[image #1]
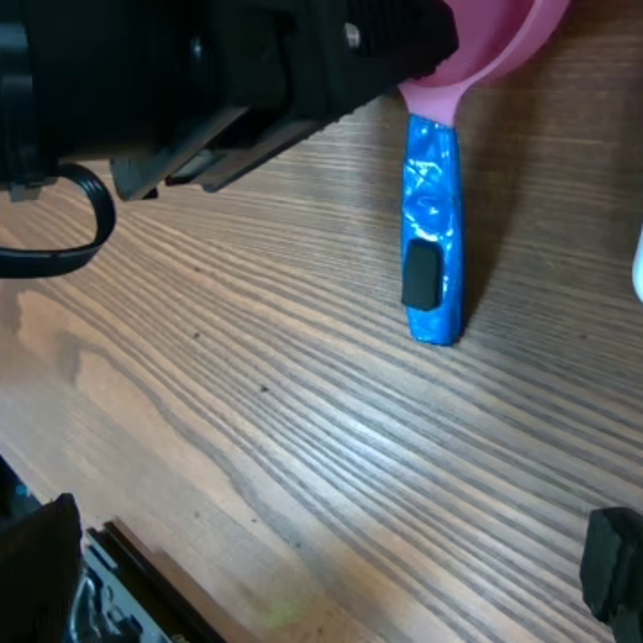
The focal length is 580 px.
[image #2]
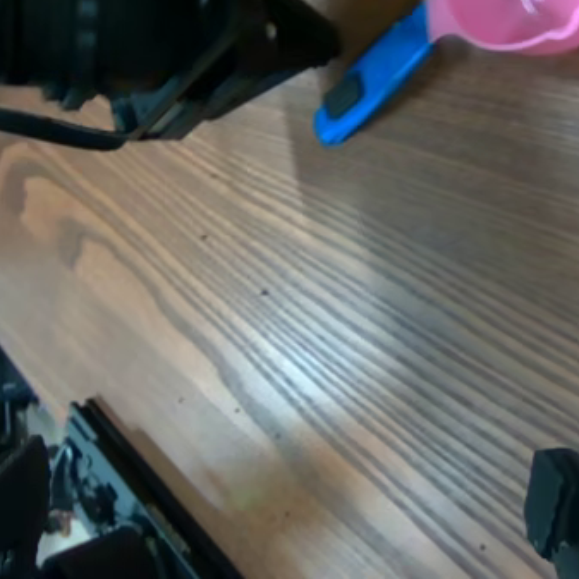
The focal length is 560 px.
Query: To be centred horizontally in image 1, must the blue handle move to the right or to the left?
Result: Left.
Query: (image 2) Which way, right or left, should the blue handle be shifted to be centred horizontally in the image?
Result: Left.
